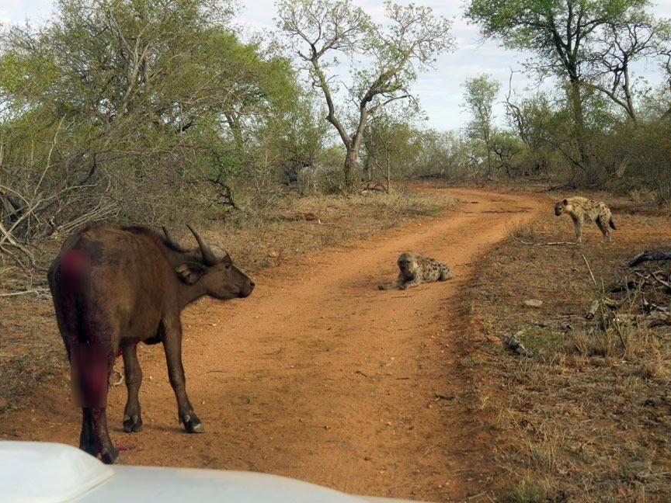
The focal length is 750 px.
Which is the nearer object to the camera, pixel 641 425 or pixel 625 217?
pixel 641 425

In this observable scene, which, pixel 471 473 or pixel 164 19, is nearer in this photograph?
pixel 471 473

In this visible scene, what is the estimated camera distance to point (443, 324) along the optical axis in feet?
28.9

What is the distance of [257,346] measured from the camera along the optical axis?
27.0 ft

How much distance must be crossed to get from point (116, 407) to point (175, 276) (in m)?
1.28

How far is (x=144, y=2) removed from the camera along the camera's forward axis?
47.2 feet

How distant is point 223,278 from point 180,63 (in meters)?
9.41

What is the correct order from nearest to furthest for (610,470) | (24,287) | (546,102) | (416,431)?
(610,470)
(416,431)
(24,287)
(546,102)

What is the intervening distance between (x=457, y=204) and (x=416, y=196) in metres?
2.03

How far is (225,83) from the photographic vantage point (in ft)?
49.5

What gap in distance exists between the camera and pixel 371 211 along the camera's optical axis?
22.3m

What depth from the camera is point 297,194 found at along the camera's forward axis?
27.2 meters

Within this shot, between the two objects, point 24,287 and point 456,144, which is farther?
point 456,144

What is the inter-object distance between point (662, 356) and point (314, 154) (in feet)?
77.3

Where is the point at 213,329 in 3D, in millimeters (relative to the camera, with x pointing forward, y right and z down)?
(9148, -1487, 955)

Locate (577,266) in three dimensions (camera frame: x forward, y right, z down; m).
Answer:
(11.55, 3.74, 0.23)

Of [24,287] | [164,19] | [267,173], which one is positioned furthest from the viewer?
[267,173]

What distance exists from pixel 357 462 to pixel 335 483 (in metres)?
0.39

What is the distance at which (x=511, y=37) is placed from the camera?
35563 millimetres

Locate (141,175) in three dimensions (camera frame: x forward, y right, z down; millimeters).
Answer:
(11977, -3104, -1225)

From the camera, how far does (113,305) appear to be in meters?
5.01

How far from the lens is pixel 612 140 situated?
25.5 meters

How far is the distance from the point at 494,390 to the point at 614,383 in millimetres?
946
